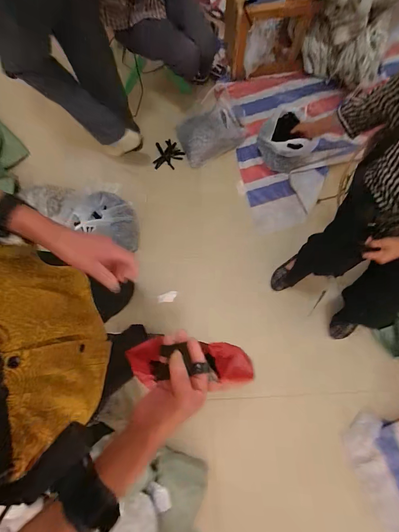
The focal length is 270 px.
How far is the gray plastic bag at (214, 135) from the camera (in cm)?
129.7
